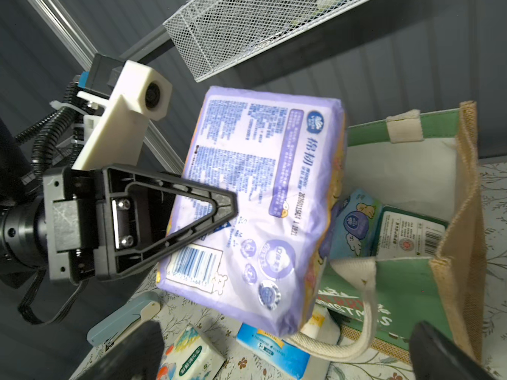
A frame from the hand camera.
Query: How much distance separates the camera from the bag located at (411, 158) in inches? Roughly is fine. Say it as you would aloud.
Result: Thirteen inches
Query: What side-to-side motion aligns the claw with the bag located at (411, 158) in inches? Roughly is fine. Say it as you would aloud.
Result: Six inches to the right
